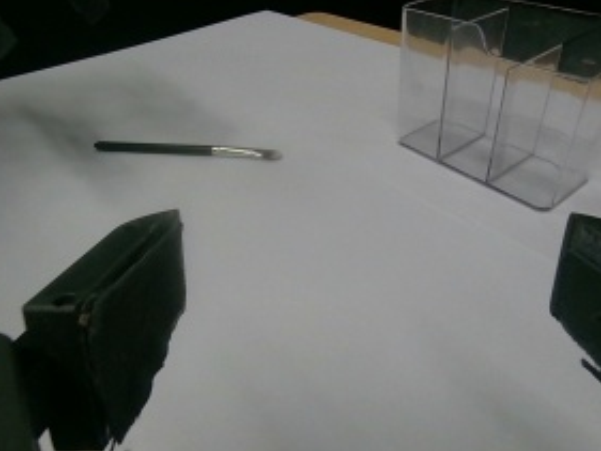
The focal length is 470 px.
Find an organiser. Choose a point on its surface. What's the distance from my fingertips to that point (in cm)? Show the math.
Where the fingertips would meet: pixel (359, 242), depth: about 11.2 cm
Organiser: pixel (516, 65), depth: about 25.6 cm
Ahead = object depth - fingertip depth = 25.6 - 11.2 = 14.4 cm
Right of the fingertips: about 9.8 cm
Down from the fingertips: about -8.9 cm
Total distance = sqrt(ahead^2 + right^2 + down^2) = sqrt(14.4^2 + 9.8^2 + (-8.9)^2) = 19.6 cm
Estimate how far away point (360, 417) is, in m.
0.190
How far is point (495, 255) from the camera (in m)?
0.260
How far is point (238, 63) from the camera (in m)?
0.520
